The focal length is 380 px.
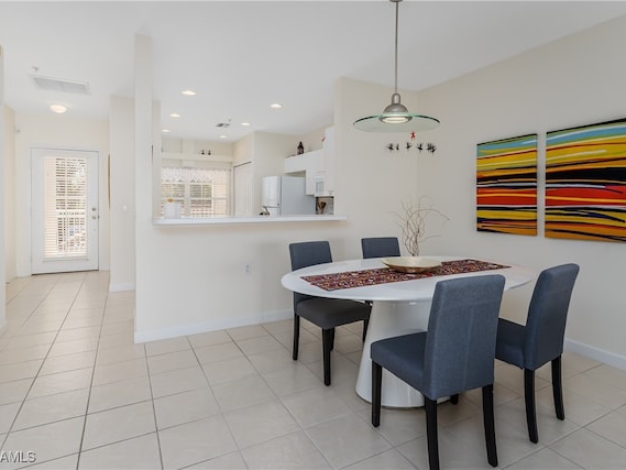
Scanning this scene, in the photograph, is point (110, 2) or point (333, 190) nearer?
point (110, 2)

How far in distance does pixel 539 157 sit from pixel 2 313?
4.89 m

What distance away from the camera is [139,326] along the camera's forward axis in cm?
320

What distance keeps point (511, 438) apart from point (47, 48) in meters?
4.51

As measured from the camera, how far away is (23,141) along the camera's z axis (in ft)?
18.9

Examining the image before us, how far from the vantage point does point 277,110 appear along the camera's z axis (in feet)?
17.7

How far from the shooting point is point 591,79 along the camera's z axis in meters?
2.85

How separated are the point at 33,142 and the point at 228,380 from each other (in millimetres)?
5558

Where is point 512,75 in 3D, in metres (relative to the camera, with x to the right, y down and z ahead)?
(1.80, -1.45, 3.41)

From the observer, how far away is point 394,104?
2512 mm

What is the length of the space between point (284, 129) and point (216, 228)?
3.69 meters

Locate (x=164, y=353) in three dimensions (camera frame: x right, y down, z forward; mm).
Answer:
(-1170, 936, 2952)

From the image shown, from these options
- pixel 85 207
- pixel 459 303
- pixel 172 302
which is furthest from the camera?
pixel 85 207

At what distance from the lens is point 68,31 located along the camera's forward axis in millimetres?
2973

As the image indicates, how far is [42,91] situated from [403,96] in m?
4.37

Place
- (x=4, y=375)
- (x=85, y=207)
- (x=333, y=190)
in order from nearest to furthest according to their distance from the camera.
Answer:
(x=4, y=375) → (x=333, y=190) → (x=85, y=207)

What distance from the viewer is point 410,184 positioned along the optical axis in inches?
174

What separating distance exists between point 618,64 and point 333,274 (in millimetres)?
2543

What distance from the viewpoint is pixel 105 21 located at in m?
2.83

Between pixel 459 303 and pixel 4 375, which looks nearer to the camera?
pixel 459 303

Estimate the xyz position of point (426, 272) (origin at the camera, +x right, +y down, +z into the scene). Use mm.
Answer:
(746, 247, 2478)

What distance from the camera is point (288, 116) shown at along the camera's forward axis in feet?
18.7

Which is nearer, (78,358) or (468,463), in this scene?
(468,463)
